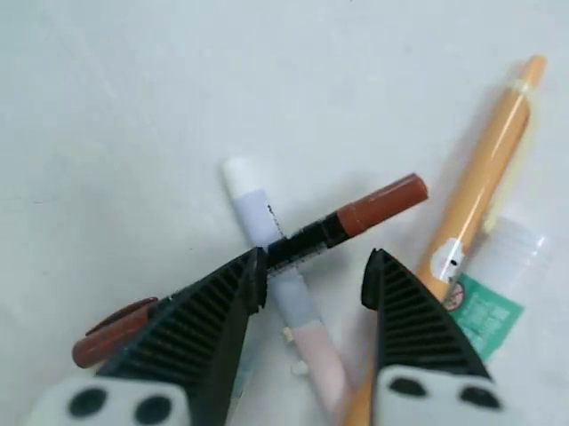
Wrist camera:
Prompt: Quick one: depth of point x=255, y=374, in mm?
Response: 145mm

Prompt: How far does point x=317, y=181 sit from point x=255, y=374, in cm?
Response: 7.3cm

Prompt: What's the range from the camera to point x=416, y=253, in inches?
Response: 5.3in

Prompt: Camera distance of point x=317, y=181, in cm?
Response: 14.0cm

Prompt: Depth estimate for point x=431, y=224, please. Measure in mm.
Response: 134mm

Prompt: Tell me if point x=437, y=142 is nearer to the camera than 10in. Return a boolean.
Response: true

